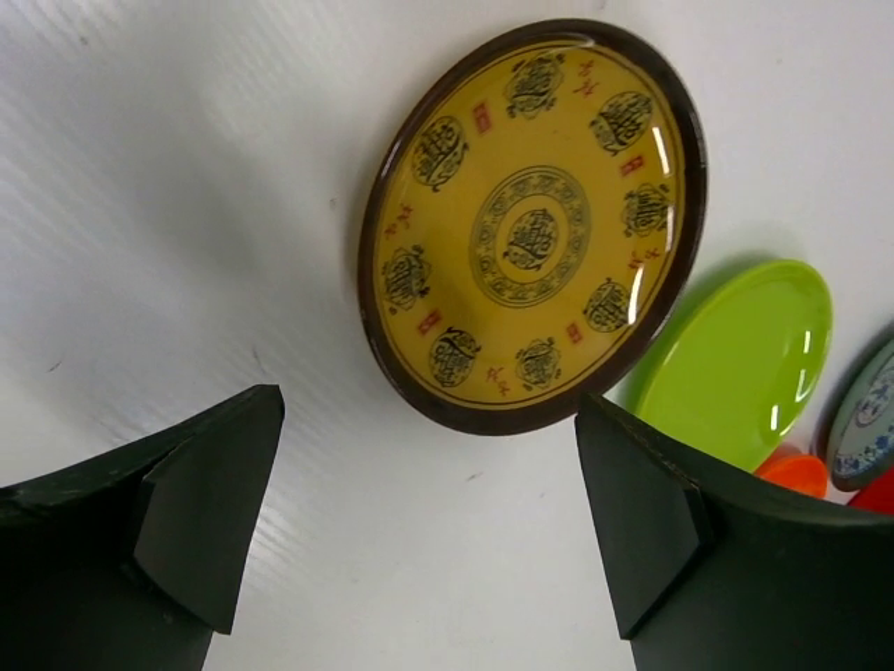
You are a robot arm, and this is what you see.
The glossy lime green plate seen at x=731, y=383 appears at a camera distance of 31.3 cm.
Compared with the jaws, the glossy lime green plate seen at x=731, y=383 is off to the right.
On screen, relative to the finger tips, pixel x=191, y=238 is higher.
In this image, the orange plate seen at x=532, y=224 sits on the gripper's right.
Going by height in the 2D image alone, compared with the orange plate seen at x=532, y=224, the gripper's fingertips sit lower.
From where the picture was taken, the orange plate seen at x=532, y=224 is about 20.4 cm away.
